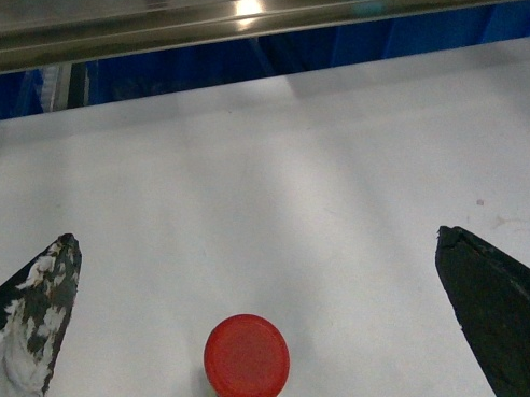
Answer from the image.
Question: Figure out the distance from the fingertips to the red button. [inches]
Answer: 4.3in

